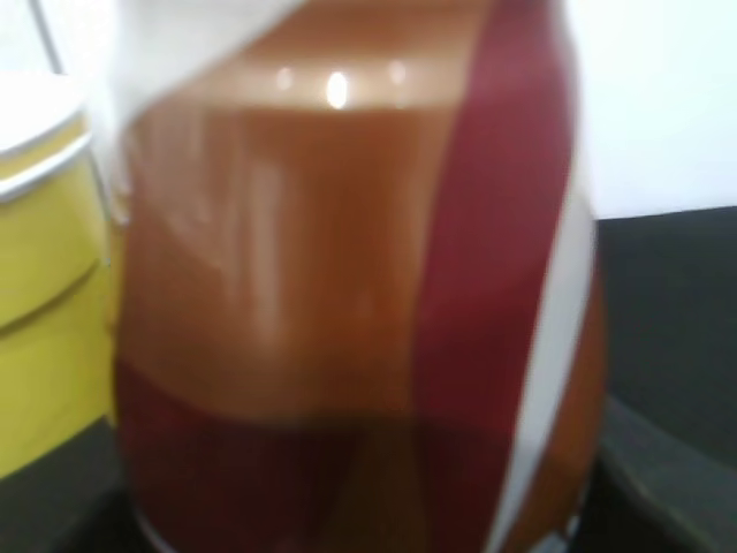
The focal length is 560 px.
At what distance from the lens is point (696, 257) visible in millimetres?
202

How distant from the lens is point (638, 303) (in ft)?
0.609

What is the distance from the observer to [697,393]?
0.508ft

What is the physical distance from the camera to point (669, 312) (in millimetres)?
181

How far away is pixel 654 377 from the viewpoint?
6.33 inches

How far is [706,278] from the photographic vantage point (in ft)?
0.633
